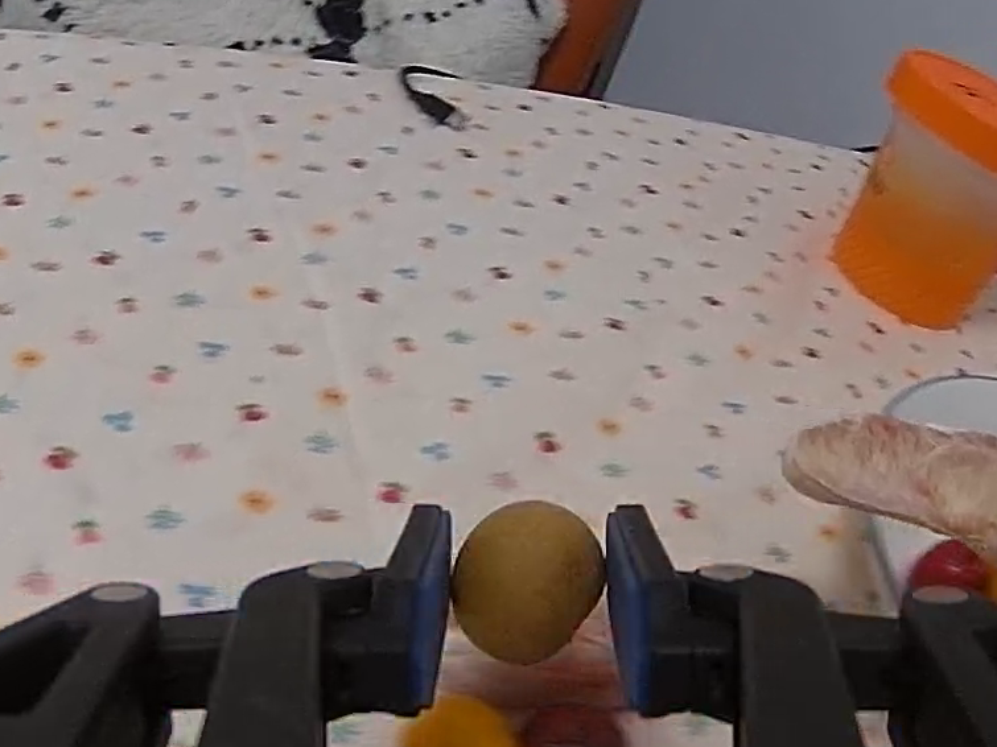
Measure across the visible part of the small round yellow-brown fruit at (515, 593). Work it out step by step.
Actual size ~ 2.5 cm
Opposite edges: (478, 650), (571, 510)
Size in pixels = sqrt((571 - 478)**2 + (650 - 510)**2) = 168 px
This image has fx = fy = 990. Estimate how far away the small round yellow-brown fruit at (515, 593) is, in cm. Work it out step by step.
Distance from the camera = focal length * actual size / size in pixels = 990 * 2.5 / 168 = 14.7 cm
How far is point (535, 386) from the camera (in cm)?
31.5
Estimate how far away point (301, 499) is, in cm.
24.7
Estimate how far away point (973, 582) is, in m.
0.27
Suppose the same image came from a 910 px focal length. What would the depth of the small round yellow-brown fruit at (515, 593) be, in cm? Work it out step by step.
Distance from the camera = focal length * actual size / size in pixels = 910 * 2.5 / 168 = 13.5 cm
